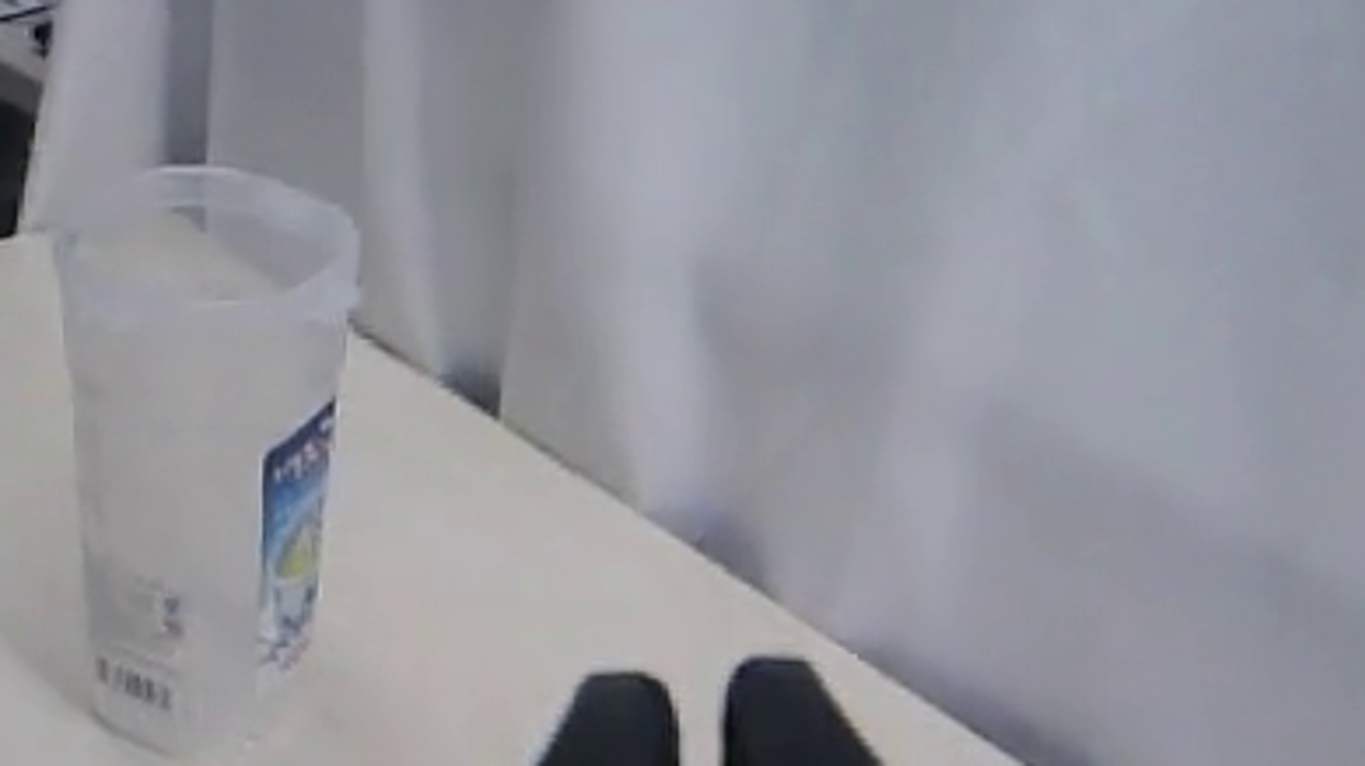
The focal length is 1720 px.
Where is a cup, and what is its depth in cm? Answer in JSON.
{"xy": [208, 281], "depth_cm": 51.4}
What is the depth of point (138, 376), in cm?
47.8
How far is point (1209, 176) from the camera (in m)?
0.507
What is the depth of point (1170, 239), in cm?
52.2
